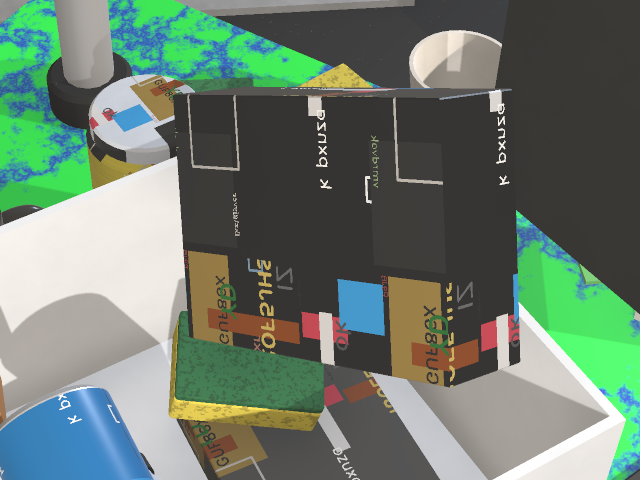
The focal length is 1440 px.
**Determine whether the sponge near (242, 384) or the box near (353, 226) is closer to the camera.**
The box is closer to the camera.

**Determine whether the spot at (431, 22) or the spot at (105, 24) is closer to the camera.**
The spot at (105, 24) is closer to the camera.

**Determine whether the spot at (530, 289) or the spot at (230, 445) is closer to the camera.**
The spot at (230, 445) is closer to the camera.

